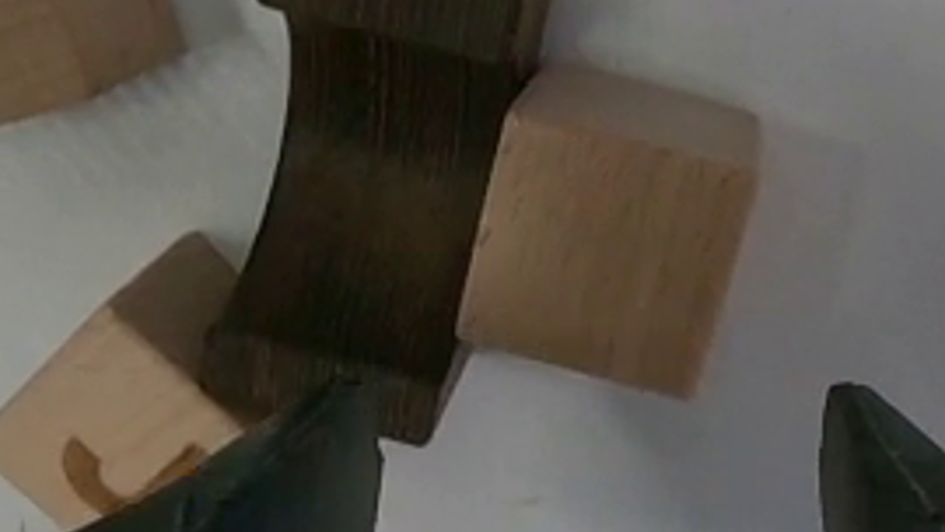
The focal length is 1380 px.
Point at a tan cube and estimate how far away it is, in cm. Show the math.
Position in the image: (610, 225)
Endpoints: (576, 374), (650, 82)
Span in the image = √((650 − 576)² + (374 − 82)²) = 301 px
Physical span ≈ 3.8 cm
Distance = focal length × physical span / span in the image = 1380 × 3.8 / 301 = 17.4 cm
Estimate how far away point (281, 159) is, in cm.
17.9
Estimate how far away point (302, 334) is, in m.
0.170
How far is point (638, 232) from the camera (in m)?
0.159
